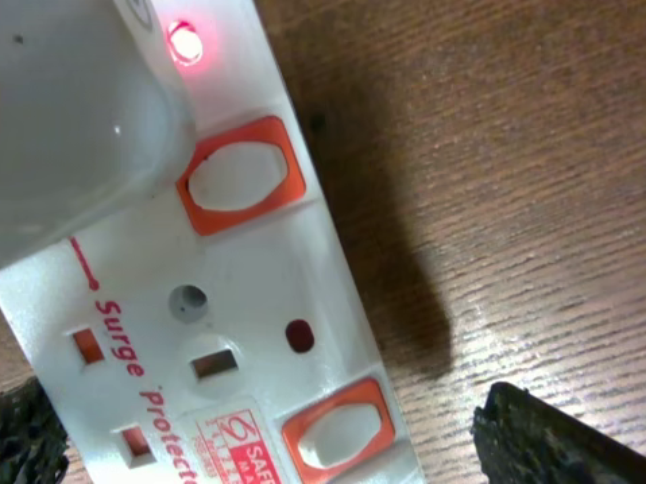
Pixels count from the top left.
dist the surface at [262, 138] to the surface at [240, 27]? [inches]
~0.8 inches

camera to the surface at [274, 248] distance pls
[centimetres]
~8.3 centimetres

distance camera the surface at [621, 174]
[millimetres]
~104 millimetres

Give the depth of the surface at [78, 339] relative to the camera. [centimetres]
~8.2 centimetres

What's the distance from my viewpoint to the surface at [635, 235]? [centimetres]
~10.7 centimetres

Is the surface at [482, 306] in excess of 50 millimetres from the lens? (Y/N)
Y

